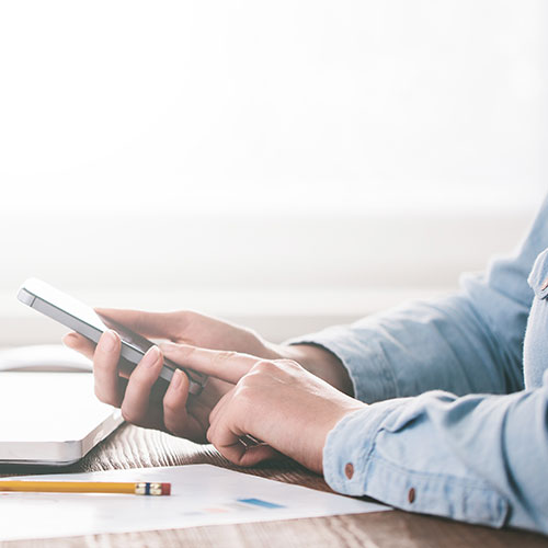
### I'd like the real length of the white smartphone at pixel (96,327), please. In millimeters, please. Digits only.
118

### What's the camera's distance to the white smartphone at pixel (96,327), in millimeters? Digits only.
739

